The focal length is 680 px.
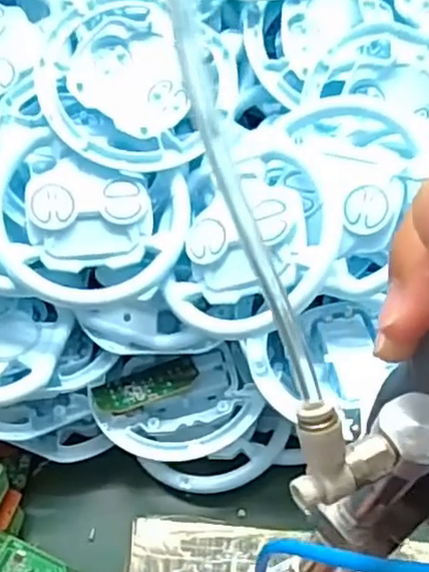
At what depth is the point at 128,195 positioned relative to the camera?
363 mm

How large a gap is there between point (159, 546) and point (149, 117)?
0.235 metres

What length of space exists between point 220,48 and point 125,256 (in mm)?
130

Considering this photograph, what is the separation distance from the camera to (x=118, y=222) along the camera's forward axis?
0.363 m

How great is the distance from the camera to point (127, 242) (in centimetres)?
36.6

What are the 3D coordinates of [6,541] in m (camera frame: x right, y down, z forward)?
(-0.118, 0.145, 0.376)

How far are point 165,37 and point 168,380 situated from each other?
0.192 m

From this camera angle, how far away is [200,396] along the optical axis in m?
0.395

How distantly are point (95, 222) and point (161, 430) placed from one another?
0.398 feet

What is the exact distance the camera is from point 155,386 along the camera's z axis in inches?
15.16

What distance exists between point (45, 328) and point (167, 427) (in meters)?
0.089

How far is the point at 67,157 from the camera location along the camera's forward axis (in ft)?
1.219

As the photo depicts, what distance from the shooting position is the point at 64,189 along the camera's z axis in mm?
362

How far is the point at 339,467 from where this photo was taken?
0.130 metres

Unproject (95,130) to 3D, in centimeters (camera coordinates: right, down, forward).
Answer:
(-6.3, -8.2, 37.4)

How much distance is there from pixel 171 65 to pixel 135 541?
0.266 m

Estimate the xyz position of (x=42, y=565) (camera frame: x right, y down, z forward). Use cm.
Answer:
(-9.7, 15.8, 37.2)

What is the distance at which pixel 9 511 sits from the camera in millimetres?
385
